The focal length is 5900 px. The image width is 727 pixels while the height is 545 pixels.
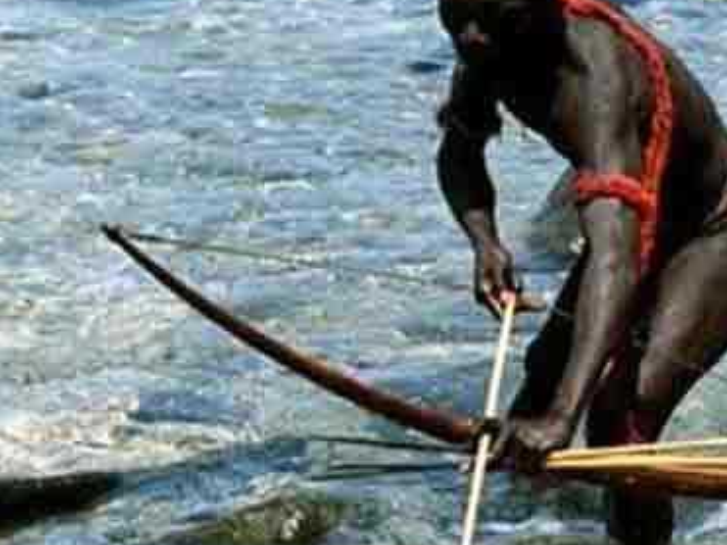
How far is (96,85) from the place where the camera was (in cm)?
3044

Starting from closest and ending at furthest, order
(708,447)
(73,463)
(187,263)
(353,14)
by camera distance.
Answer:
(708,447), (73,463), (187,263), (353,14)

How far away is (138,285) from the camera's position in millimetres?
22994

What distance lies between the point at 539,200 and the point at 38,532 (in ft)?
28.0

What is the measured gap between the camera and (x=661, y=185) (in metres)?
14.6

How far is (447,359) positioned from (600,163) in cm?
756

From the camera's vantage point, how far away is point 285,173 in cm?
2690

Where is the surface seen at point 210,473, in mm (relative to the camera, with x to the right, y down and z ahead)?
(-471, 619, 18191)

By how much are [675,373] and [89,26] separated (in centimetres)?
1885

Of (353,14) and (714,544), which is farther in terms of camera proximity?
(353,14)

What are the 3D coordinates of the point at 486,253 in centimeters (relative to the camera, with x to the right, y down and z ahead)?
(29, -4, 1404)

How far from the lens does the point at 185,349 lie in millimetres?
21194

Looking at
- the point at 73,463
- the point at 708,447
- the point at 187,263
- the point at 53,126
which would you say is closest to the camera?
the point at 708,447

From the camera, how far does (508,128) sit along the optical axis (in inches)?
1120

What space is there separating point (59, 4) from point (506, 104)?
20946 millimetres

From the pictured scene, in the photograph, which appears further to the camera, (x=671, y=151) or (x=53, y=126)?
(x=53, y=126)

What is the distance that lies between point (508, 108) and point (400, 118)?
15.0m

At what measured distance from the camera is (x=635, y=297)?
1305 cm

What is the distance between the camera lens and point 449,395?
64.7 feet

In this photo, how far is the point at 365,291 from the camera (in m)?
22.5

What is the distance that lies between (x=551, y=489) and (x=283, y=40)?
15.6 meters

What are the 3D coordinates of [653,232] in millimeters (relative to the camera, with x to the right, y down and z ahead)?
(682, -95, 13877)

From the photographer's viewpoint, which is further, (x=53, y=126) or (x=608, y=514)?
(x=53, y=126)
